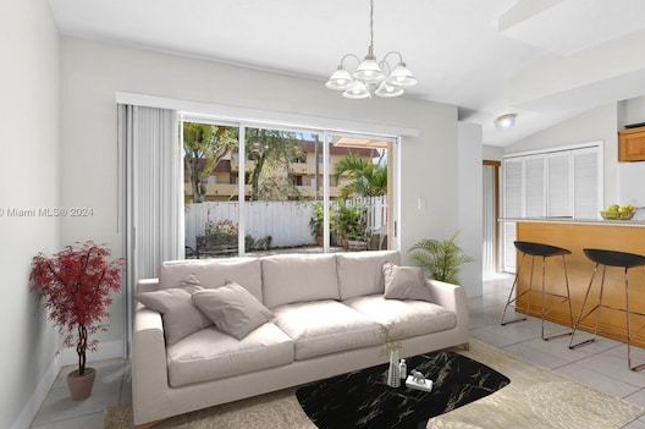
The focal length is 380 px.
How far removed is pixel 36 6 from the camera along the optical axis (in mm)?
2473

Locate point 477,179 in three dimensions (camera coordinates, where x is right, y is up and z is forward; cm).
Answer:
(224, 51, 543)

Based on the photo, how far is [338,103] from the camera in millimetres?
4358

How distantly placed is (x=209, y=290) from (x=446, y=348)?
217cm

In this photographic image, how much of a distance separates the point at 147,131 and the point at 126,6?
0.99m

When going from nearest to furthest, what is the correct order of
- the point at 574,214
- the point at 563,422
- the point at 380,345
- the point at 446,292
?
1. the point at 563,422
2. the point at 380,345
3. the point at 446,292
4. the point at 574,214

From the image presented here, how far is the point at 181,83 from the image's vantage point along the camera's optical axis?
3.55 metres

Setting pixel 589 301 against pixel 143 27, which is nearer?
pixel 143 27

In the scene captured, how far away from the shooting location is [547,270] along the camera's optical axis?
4464 mm

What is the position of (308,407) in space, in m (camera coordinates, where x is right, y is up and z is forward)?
(-0.07, -0.91, 1.78)

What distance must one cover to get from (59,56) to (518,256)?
525 centimetres

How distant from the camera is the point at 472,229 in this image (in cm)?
536

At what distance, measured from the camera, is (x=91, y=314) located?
2534 millimetres

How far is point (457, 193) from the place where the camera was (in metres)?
5.25

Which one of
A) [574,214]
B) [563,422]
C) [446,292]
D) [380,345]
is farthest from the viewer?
[574,214]

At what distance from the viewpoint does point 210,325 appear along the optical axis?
2.73 metres

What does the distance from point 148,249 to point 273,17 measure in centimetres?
228

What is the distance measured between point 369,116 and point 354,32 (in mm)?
1263

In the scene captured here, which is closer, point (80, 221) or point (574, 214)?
point (80, 221)

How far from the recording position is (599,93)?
13.1 ft

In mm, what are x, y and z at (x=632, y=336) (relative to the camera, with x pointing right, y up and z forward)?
(2951, -1163, 3560)

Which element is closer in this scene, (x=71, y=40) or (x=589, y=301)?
(x=71, y=40)

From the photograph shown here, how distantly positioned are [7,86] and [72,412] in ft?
6.55
